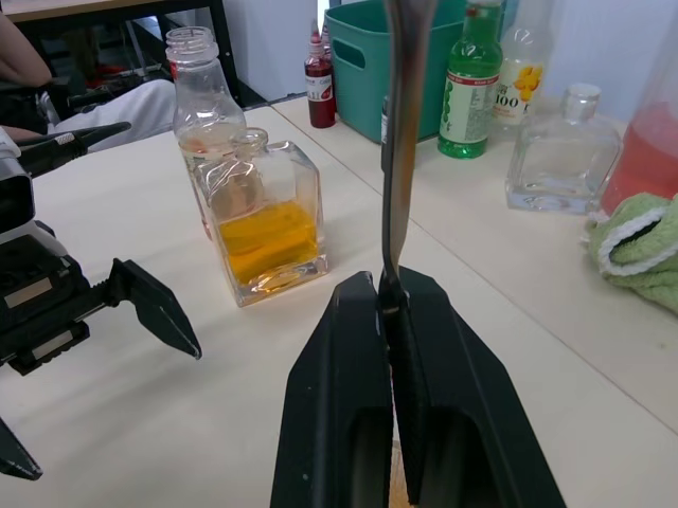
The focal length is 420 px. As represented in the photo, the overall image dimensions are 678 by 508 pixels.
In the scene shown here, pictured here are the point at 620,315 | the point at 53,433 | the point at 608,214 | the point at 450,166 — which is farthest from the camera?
the point at 450,166

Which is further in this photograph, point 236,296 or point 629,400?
point 236,296

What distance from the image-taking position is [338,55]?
0.558 metres

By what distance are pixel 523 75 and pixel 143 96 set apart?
3.636 feet

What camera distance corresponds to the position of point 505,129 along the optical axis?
55.4cm

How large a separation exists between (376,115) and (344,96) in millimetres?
71

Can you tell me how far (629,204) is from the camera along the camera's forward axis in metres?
0.337

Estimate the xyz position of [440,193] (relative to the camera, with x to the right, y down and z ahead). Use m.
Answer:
(0.116, -0.062, 0.483)

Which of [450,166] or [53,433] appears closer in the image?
[53,433]

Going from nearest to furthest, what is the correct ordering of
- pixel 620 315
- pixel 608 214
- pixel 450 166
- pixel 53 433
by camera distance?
pixel 53 433, pixel 620 315, pixel 608 214, pixel 450 166

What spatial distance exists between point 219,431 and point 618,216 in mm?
351

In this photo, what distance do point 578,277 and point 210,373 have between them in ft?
1.077

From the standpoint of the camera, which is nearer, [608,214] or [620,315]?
[620,315]

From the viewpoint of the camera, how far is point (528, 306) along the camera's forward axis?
1.160 feet

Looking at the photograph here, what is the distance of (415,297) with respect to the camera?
77 millimetres

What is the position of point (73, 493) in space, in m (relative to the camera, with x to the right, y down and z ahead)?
(-0.164, 0.153, 0.253)

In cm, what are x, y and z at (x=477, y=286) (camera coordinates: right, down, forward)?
(12.3, 3.6, 37.3)

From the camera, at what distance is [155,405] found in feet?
0.973

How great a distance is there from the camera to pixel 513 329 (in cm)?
33.6

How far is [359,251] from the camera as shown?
41.5 cm

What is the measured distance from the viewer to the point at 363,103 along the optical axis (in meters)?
0.546

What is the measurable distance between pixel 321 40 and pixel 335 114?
11.4 cm

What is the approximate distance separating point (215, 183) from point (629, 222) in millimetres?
324
